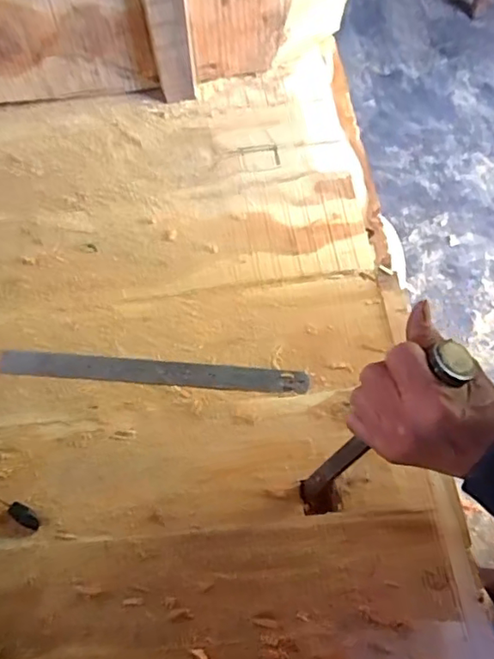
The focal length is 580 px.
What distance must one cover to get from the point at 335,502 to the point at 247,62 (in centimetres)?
58.8

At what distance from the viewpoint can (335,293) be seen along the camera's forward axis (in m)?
0.68

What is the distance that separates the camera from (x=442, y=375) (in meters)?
0.40

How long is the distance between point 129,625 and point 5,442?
9.04 inches

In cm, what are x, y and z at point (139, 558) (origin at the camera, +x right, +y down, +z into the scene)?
(-10.2, 21.7, 52.0)

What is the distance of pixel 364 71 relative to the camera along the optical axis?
76.67 inches

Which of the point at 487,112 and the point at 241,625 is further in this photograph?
the point at 487,112

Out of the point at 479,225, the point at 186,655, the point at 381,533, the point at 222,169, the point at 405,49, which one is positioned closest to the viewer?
the point at 186,655

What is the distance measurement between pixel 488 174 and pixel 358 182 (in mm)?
1049

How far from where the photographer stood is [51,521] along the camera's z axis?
0.54m

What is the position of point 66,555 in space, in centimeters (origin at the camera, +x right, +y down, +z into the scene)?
(-17.3, 21.7, 52.5)

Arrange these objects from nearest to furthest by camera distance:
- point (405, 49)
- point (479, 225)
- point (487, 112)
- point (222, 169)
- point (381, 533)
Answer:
1. point (381, 533)
2. point (222, 169)
3. point (479, 225)
4. point (487, 112)
5. point (405, 49)

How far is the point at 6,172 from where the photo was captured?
783 mm

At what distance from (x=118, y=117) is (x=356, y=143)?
0.31 meters

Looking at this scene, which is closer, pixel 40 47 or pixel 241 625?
pixel 241 625

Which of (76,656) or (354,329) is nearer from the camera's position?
(76,656)

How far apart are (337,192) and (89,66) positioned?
0.35 metres

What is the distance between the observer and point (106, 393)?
612 millimetres

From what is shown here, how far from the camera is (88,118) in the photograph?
0.82 m

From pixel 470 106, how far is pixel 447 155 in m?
0.20

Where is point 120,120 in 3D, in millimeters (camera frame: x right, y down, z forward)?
(-164, -261, 820)

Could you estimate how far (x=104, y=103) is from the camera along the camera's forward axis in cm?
83.1

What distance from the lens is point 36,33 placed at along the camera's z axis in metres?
0.77
